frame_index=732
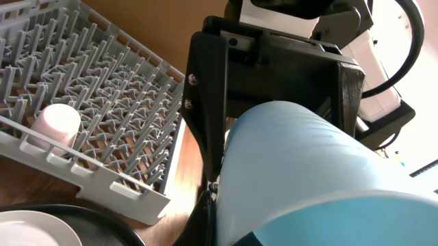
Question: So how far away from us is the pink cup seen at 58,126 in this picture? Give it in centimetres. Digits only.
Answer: 36.4

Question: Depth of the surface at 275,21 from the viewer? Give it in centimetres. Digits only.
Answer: 16.7

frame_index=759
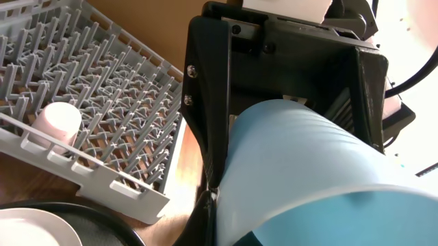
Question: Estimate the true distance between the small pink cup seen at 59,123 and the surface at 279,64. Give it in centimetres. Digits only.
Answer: 38.1

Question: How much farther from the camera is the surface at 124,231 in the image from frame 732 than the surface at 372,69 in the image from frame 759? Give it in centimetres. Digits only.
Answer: 29.5

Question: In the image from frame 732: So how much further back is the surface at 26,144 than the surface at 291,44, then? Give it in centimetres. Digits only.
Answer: 20.8

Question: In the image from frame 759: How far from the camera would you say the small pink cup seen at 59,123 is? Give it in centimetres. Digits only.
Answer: 36.6

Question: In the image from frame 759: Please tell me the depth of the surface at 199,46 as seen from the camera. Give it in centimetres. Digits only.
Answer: 10.5

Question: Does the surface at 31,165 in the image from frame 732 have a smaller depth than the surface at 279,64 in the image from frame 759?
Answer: no

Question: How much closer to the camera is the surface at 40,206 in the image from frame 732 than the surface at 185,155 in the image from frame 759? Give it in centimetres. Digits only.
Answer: 32.6

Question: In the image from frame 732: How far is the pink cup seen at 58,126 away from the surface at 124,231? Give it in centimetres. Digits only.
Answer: 22.2

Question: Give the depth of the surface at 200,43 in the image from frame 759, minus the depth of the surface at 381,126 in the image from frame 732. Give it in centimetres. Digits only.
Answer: -23.3

